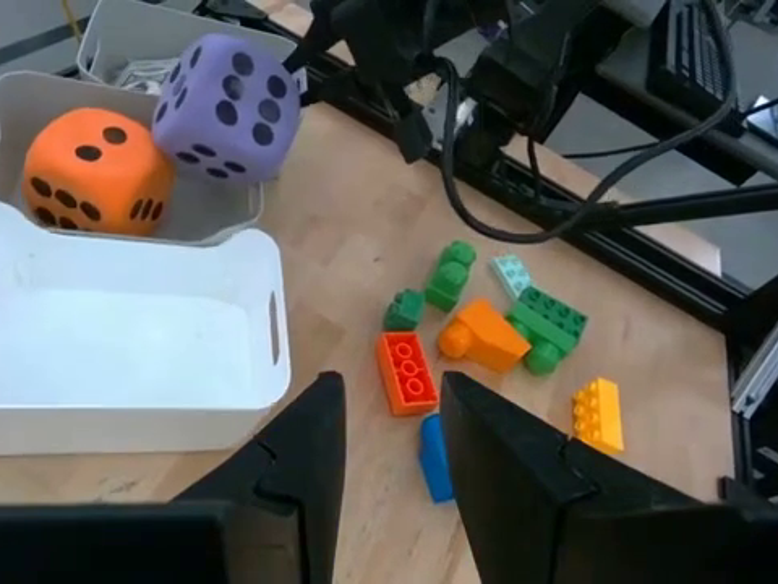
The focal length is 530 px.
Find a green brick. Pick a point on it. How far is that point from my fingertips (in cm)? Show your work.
Where the fingertips would meet: pixel (388, 389), depth ≈ 11.0 cm
Green brick: pixel (402, 318), depth ≈ 43.3 cm
Forward = object depth - fingertip depth = 43.3 - 11.0 = 32.3 cm
Right of the fingertips ≈ 4.2 cm
Down from the fingertips ≈ -0.1 cm
Straight-line distance = √(forward² + right² + down²) = √(32.3² + 4.2² + (-0.1)²) = 32.6 cm
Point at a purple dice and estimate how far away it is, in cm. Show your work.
Pixel: (226, 124)
Edges: (210, 179), (248, 43)
Size in pixels = √((248 - 210)² + (179 - 43)²) = 141 px
Real size ≈ 9.7 cm
Distance from the camera = focal length · real size / size in pixels = 530 · 9.7 / 141 = 36.5 cm
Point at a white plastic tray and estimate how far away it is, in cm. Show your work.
Pixel: (111, 351)
Edges: (84, 452), (107, 239)
Size in pixels = √((107 - 84)² + (452 - 239)²) = 214 px
Real size ≈ 14.0 cm
Distance from the camera = focal length · real size / size in pixels = 530 · 14.0 / 214 = 34.7 cm
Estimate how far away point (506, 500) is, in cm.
7.3
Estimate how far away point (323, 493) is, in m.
0.07
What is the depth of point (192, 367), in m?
0.38
